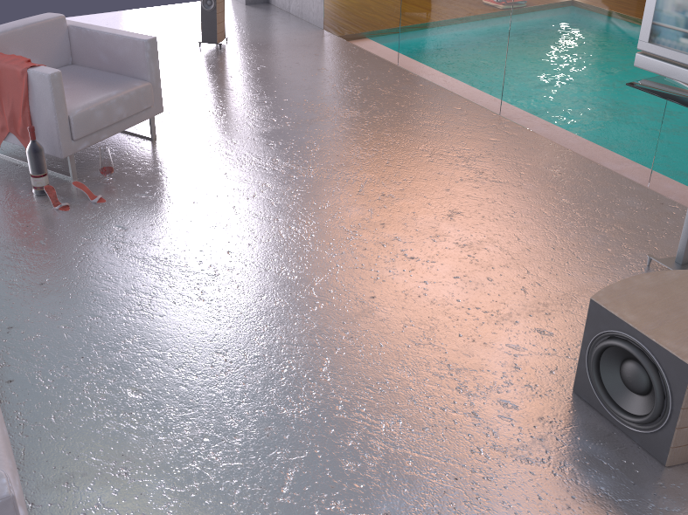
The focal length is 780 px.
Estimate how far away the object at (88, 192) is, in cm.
464.9
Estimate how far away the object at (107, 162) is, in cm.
482.8
